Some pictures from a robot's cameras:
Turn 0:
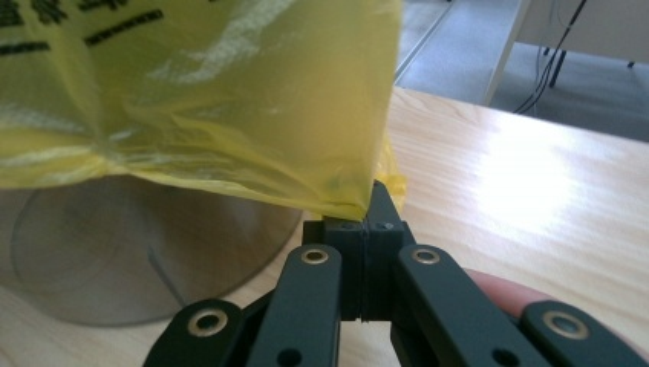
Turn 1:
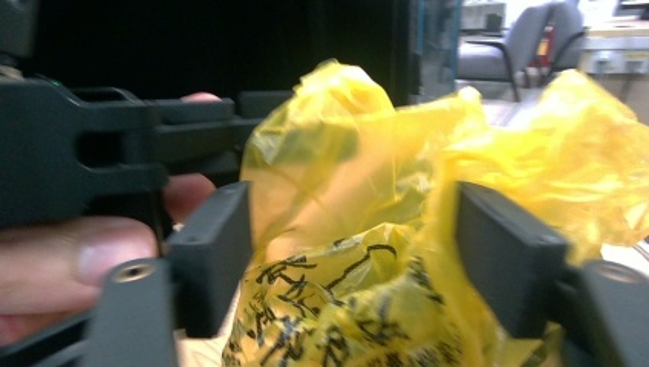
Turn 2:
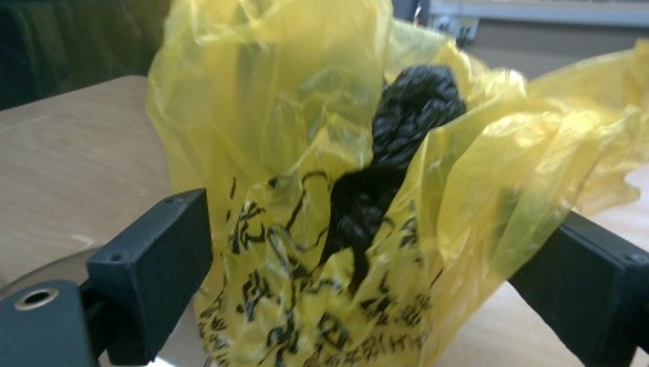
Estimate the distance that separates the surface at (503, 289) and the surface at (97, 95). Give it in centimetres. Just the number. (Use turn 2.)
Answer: 59.8
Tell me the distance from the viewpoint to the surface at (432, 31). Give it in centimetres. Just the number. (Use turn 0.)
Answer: 205.3
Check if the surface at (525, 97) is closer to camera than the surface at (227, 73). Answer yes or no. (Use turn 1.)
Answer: no
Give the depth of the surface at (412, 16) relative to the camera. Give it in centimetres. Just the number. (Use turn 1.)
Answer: 129.2
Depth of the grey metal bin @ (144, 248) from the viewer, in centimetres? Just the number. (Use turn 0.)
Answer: 15.0
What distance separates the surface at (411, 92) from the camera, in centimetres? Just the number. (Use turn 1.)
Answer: 140.5
